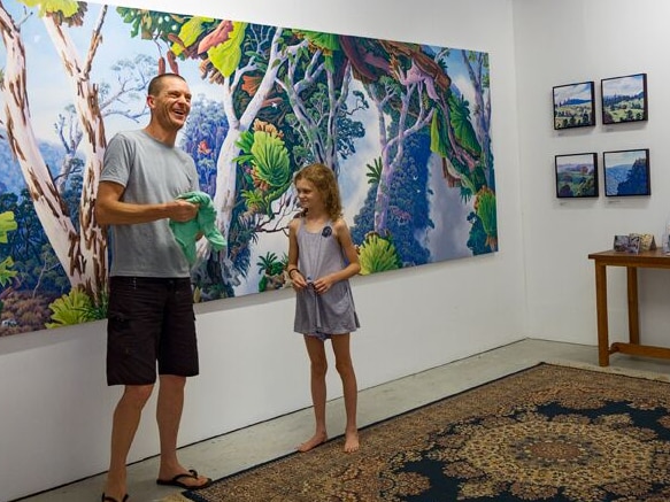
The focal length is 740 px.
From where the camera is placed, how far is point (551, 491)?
9.65 feet

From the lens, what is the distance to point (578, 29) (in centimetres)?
544

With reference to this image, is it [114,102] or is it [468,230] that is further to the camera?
[468,230]

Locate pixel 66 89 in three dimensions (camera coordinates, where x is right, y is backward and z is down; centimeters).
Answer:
(-118, -316, -71)

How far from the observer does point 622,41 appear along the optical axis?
5235mm

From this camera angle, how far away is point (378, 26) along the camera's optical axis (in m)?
4.67

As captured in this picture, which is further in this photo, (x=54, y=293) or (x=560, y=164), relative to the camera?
(x=560, y=164)

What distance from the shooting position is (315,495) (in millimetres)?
2973

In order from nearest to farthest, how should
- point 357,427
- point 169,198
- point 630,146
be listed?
point 169,198
point 357,427
point 630,146

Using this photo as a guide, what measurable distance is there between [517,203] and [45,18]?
12.7 feet

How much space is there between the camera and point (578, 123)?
214 inches

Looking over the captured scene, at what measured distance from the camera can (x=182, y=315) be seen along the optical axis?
309cm

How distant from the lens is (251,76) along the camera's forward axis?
386 centimetres

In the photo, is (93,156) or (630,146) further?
(630,146)

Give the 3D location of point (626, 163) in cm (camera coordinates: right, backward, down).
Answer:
(202, -524, -61)

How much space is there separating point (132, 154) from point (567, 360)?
344cm

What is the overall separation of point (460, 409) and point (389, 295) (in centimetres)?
98

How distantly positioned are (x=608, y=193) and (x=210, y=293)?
311 centimetres

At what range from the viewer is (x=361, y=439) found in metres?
3.61

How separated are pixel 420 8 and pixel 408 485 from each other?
325 cm

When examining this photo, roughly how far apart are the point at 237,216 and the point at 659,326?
3.14 metres

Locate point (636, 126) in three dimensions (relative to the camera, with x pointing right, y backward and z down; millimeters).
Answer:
(2070, -5208, -855)

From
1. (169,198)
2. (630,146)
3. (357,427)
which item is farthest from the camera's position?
(630,146)
